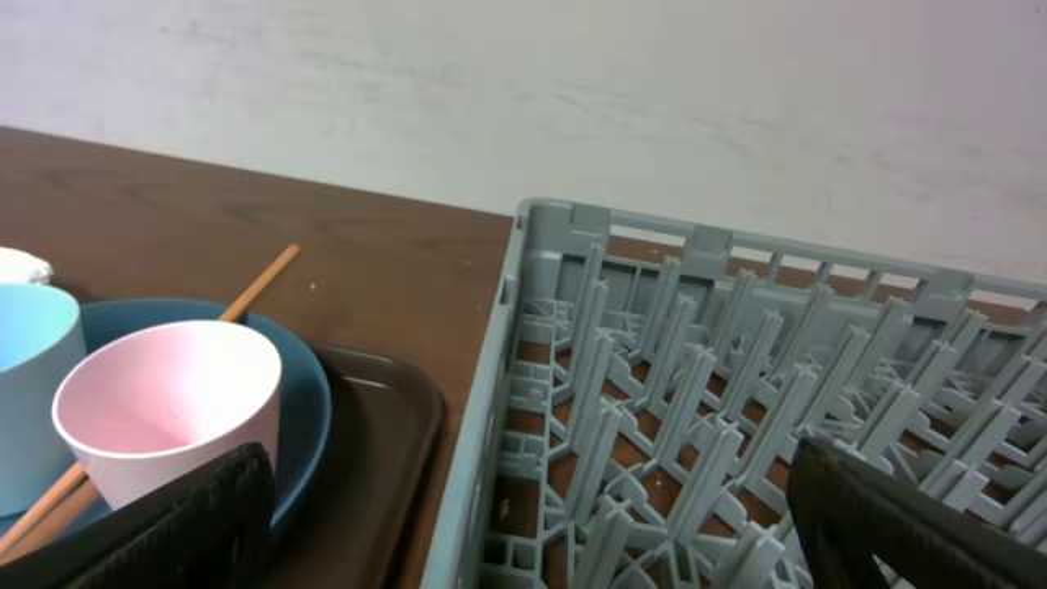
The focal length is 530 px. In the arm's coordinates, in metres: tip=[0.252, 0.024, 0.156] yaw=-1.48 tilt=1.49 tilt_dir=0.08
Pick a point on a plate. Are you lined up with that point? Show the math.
Plate: pixel (115, 318)
Spot straight below the gripper: below the picture
Gap right in the picture ~ -0.215 m
Gap up in the picture ~ 0.180 m
Picture right, in the arm's axes = (cos(yaw), sin(yaw)) = (cos(-1.48), sin(-1.48)) = (0.091, -0.996)
Picture up, in the arm's axes = (-sin(yaw), cos(yaw)) = (0.996, 0.091)
Move = gap right * picture right + gap up * picture up = -0.215 * (0.091, -0.996) + 0.180 * (0.996, 0.091) = (0.160, 0.231) m
Goal = tip + move = (0.252, 0.024) + (0.160, 0.231) = (0.412, 0.255) m
Distance to move = sqrt(0.160**2 + 0.231**2) = 0.281 m
Lined up (within 0.02 m)? 0.281 >= 0.02, so no
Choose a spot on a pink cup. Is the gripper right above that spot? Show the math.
Pink cup: pixel (166, 400)
Spot straight below the gripper: below the picture
Gap right in the picture ~ -0.148 m
Gap up in the picture ~ 0.116 m
Picture right, in the arm's axes = (cos(yaw), sin(yaw)) = (cos(-1.48), sin(-1.48)) = (0.091, -0.996)
Picture up, in the arm's axes = (-sin(yaw), cos(yaw)) = (0.996, 0.091)
Move = gap right * picture right + gap up * picture up = -0.148 * (0.091, -0.996) + 0.116 * (0.996, 0.091) = (0.102, 0.158) m
Goal = tip + move = (0.252, 0.024) + (0.102, 0.158) = (0.354, 0.182) m
Distance to move = sqrt(0.102**2 + 0.158**2) = 0.188 m
Lined up (within 0.02 m)? 0.188 >= 0.02, so no
